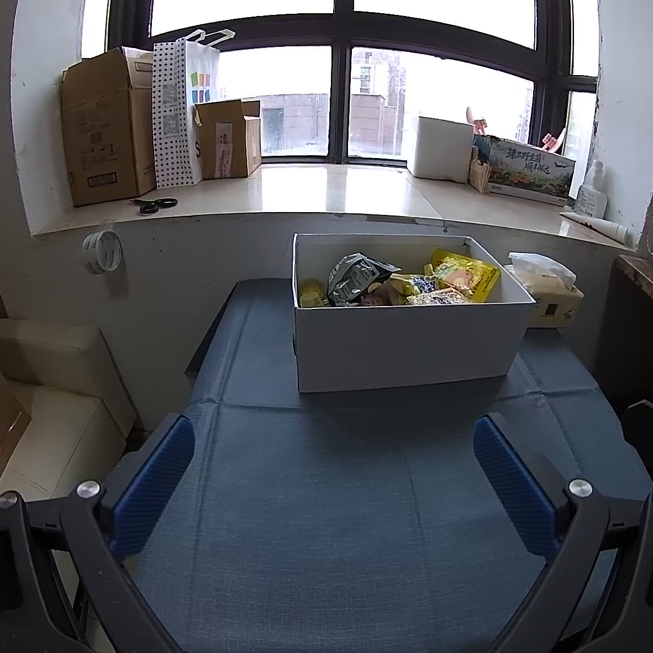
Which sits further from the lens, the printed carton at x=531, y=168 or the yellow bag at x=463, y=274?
printed carton
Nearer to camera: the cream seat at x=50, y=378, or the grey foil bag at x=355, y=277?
grey foil bag
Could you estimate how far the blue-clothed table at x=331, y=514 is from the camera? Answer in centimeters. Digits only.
27
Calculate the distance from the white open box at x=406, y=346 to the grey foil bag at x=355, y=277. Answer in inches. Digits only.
5
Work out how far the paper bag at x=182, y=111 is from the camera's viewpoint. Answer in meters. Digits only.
0.65
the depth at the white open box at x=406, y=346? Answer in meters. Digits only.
0.37
